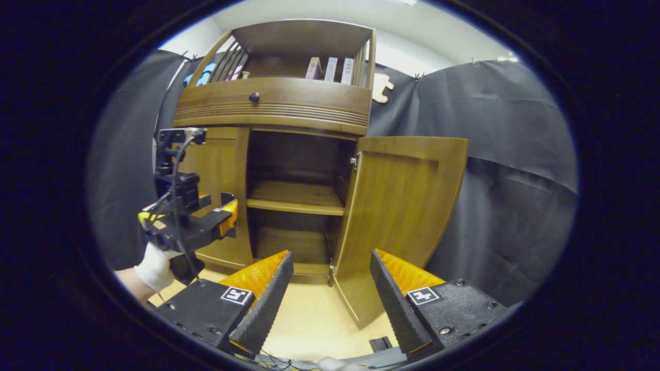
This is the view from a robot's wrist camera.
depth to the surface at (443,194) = 15.0 centimeters
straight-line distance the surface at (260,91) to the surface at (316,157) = 47.4 centimeters
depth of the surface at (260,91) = 30.7 centimeters
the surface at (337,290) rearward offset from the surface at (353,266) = 8.8 centimeters
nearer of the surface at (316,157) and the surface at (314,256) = the surface at (314,256)
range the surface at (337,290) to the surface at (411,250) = 40.9 centimeters
